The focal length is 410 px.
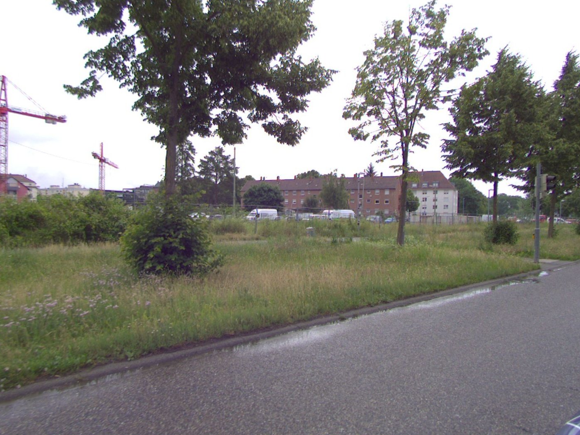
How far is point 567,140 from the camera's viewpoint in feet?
91.0

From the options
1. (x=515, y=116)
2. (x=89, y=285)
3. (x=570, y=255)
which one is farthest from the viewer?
(x=515, y=116)

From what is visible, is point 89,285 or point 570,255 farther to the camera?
point 570,255

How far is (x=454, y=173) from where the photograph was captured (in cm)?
2410

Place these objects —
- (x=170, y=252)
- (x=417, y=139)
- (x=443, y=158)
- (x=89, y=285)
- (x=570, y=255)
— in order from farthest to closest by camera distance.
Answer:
(x=443, y=158)
(x=570, y=255)
(x=417, y=139)
(x=170, y=252)
(x=89, y=285)

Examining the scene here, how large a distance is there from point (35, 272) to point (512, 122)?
20913mm

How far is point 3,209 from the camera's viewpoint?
48.8 feet

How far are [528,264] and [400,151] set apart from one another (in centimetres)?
567

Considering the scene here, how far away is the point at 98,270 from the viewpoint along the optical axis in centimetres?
874

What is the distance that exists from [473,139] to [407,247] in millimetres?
9569

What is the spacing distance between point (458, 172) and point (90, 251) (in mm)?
19475

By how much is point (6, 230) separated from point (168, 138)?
1015 cm

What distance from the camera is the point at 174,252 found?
27.7ft

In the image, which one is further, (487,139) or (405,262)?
(487,139)

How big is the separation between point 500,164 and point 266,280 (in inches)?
715

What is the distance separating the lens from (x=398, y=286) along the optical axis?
28.5 feet

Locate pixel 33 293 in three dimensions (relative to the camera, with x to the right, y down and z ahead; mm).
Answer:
(-4387, 1253, 6675)

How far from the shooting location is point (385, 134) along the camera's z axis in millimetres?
18214

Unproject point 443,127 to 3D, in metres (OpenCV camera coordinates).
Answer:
(8.73, -4.97, 24.93)

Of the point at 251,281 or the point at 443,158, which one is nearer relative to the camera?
the point at 251,281

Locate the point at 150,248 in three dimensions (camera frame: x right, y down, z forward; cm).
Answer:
(-298, 63, 853)

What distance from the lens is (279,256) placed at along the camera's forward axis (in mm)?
14446

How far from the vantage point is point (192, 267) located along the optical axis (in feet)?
30.7
